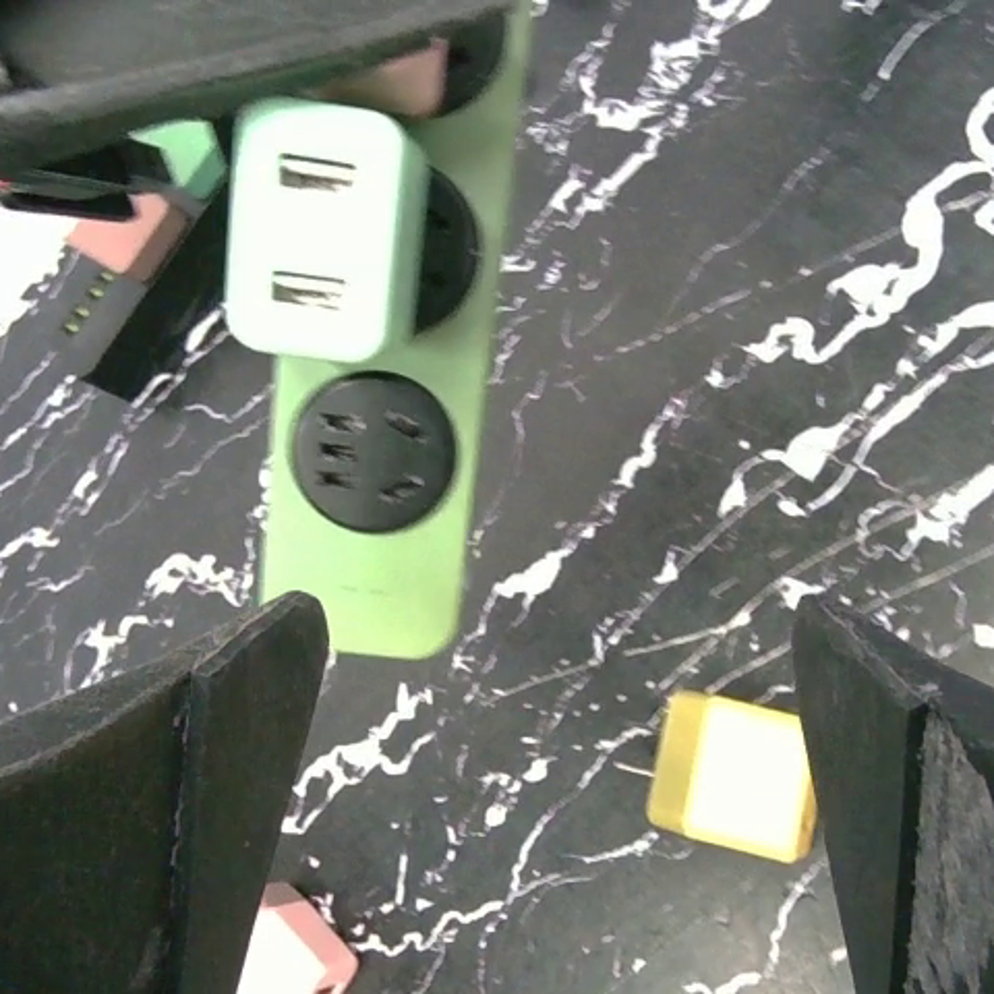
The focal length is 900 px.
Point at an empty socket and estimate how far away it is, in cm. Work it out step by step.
Pixel: (375, 454)
Edge pixels: (293, 452), (456, 452)
Size in pixels = 456 - 293 = 163 px
Physical size ≈ 3.5 cm
Distance from the camera = focal length * physical size / size in pixels = 900 * 3.5 / 163 = 19.3 cm
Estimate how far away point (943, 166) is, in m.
0.306
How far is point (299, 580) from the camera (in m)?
0.202
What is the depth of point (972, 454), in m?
0.278
